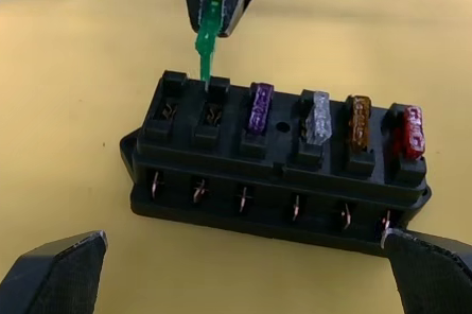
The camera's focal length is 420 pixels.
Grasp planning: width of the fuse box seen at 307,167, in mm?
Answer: Best guess: 50 mm.
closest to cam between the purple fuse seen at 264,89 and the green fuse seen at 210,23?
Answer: The green fuse sits closer.
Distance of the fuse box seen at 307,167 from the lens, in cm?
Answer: Roughly 12.7 cm.
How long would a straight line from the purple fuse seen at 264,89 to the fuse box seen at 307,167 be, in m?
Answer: That's roughly 0.029 m.
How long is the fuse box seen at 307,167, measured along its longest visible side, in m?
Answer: About 0.102 m, I think.
